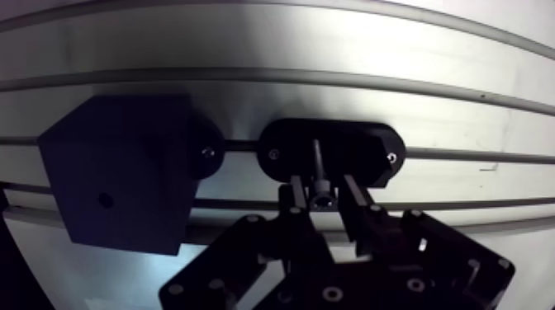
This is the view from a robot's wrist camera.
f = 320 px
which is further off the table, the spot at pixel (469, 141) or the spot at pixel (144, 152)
spot at pixel (144, 152)
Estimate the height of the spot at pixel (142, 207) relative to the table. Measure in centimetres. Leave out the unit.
7.0
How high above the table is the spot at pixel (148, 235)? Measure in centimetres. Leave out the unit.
7.0
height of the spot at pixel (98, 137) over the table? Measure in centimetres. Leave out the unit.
6.5
